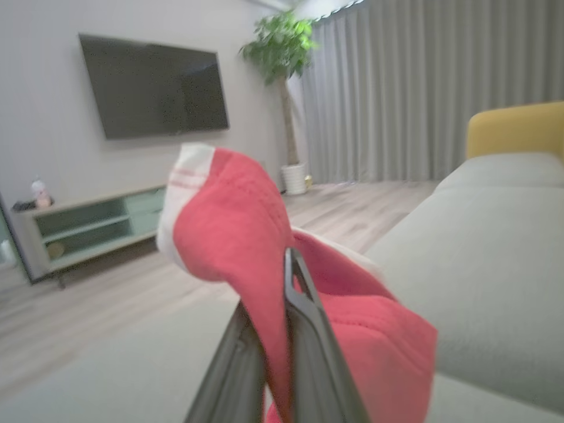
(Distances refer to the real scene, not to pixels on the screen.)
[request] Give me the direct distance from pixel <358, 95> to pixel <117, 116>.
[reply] 276.5 centimeters.
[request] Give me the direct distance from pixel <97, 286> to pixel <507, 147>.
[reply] 303.7 centimeters.
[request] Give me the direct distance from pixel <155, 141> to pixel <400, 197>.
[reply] 229.8 centimeters.
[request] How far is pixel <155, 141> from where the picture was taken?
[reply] 254.0 centimeters.
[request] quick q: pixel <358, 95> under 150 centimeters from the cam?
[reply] No.
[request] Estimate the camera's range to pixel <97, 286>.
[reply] 170.3 centimeters.
